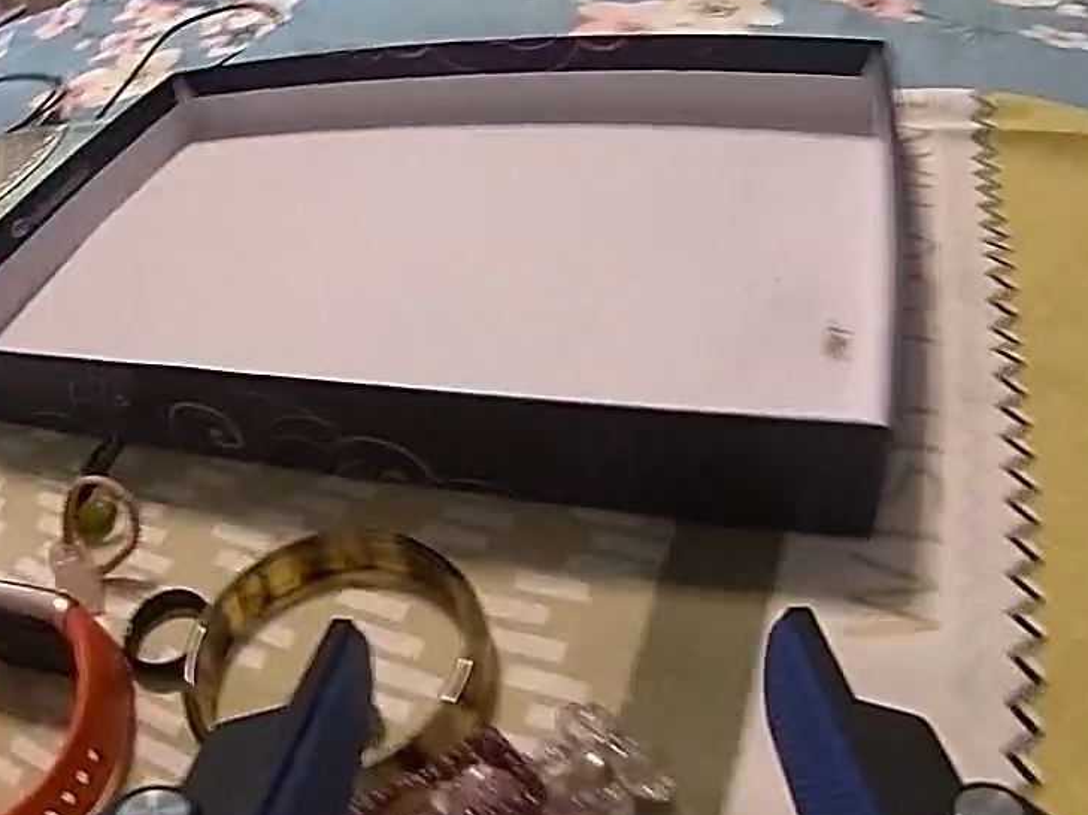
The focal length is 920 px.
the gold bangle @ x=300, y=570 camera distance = 191mm.
